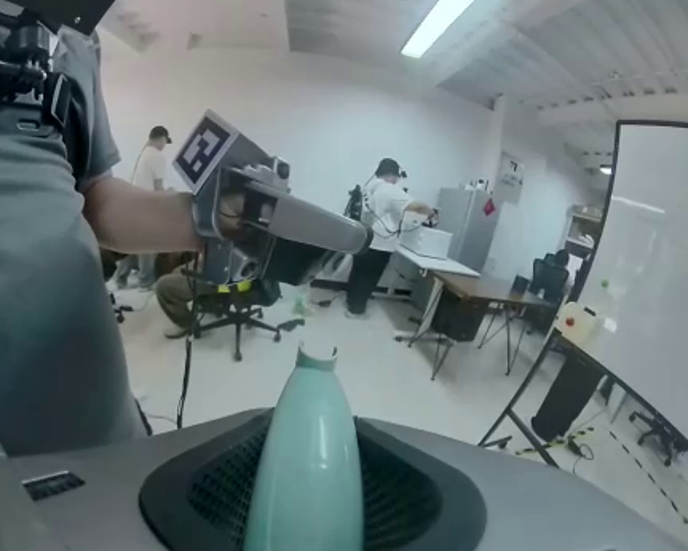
From where the picture was taken, pixel x=275, y=146 is about 2.82m away.
Given pixel x=442, y=138 and pixel x=283, y=345, the farther one from the lens is pixel x=442, y=138.
In camera coordinates, pixel x=524, y=353 has a depth of 2.74m.
The estimated depth of pixel x=514, y=147 from the camera is 3.13m.
Pixel x=486, y=122 sits 3.17m from the camera.
Seen from the camera, pixel x=412, y=141 lies at a depth of 3.07m.
